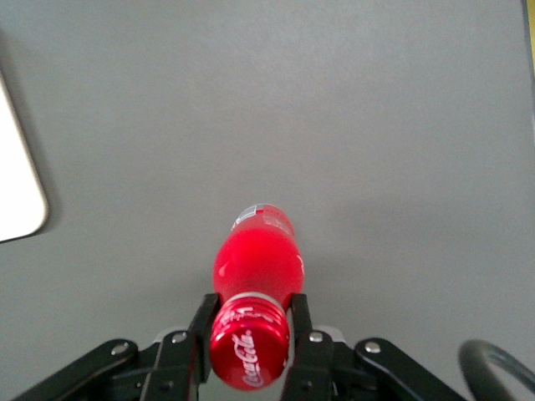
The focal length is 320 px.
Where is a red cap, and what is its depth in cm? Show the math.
Location: (249, 340)
Opposite edges: (210, 341), (288, 341)
Size in pixels = 288 − 210 = 78 px
Actual size ≈ 2.7 cm
Distance from the camera = focal length × actual size ÷ size in pixels = 320 × 2.7 ÷ 78 = 11.1 cm
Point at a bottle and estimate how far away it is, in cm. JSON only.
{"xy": [259, 271], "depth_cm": 14.5}
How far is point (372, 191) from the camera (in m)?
0.376
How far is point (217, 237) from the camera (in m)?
0.385
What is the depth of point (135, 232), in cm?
38.5
